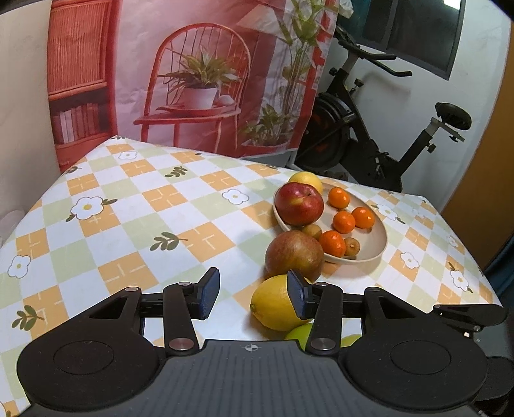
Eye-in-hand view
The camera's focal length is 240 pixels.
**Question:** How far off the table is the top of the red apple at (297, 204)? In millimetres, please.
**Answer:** 60 mm

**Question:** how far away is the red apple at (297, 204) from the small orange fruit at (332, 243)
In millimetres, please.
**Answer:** 68 mm

